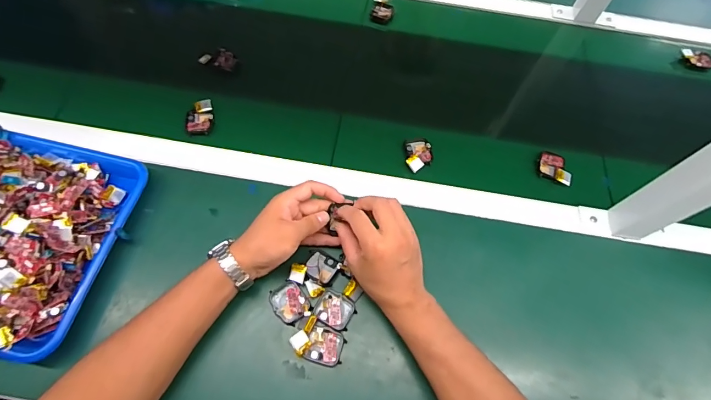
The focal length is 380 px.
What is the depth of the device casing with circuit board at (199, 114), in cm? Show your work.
Edge pixels: (199, 100), (199, 135)
Actual size ≈ 5.2 cm
Apparent size = 135 − 100 = 35 px
Depth = focal length × actual size / apparent size = 380 × 5.2 / 35 = 56.5 cm
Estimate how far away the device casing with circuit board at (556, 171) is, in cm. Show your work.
Edge pixels: (537, 161), (571, 174)
Actual size ≈ 5.4 cm
Apparent size = √((571 − 537)² + (174 − 161)²) = 36 px
Depth = focal length × actual size / apparent size = 380 × 5.4 / 36 = 57.0 cm
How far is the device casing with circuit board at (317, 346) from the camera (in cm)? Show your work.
Edge pixels: (301, 345), (339, 362)
Actual size ≈ 4.7 cm
Apparent size = √((339 − 301)² + (362 − 345)²) = 42 px
Depth = focal length × actual size / apparent size = 380 × 4.7 / 42 = 42.5 cm
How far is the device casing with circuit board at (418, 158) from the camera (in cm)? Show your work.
Edge pixels: (416, 139), (416, 173)
Actual size ≈ 5.0 cm
Apparent size = 173 − 139 = 34 px
Depth = focal length × actual size / apparent size = 380 × 5.0 / 34 = 55.9 cm
